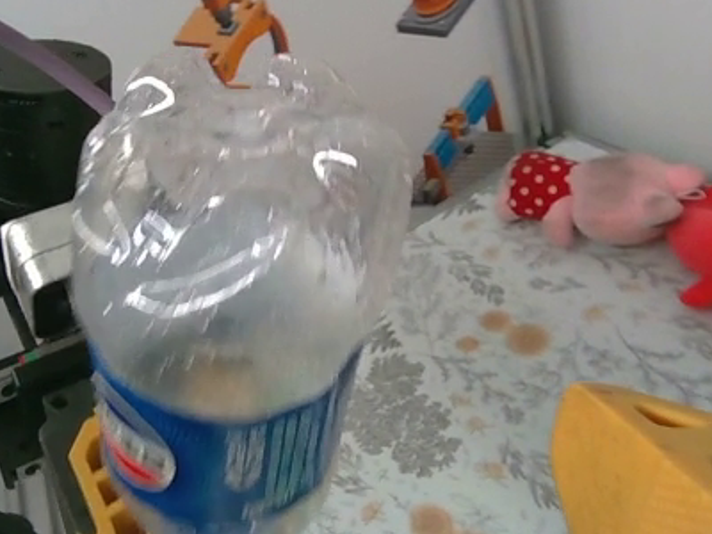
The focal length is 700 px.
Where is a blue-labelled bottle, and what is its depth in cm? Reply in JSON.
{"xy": [242, 212], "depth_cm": 10.6}
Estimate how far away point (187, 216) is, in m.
0.109
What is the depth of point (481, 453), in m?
0.580
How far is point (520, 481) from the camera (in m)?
0.548
